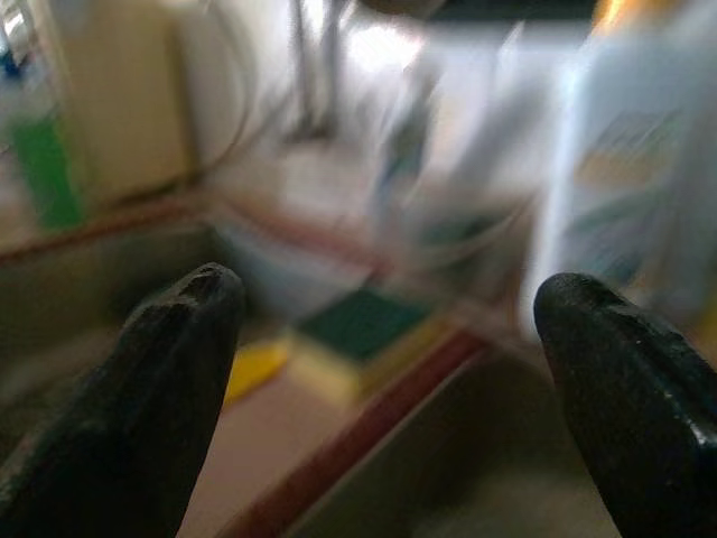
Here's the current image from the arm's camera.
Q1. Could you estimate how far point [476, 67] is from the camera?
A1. That's 0.392 m.

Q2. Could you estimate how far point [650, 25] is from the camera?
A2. That's 0.249 m.

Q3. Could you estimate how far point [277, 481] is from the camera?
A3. That's 0.225 m.

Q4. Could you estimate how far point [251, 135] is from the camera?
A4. That's 0.633 m.

